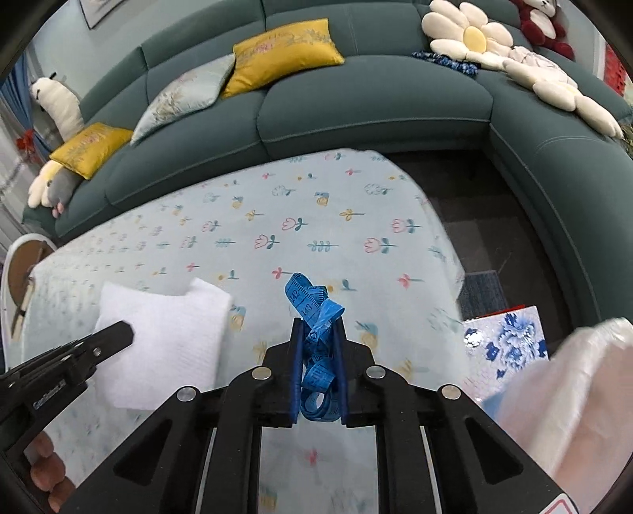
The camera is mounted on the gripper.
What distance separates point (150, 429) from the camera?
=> 4.5 centimetres
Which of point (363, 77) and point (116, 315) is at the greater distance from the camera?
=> Point (363, 77)
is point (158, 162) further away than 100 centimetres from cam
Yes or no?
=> No
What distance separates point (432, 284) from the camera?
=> 16.2 centimetres
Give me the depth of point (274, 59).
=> 58.6 centimetres
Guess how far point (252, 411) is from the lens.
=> 6.1 centimetres
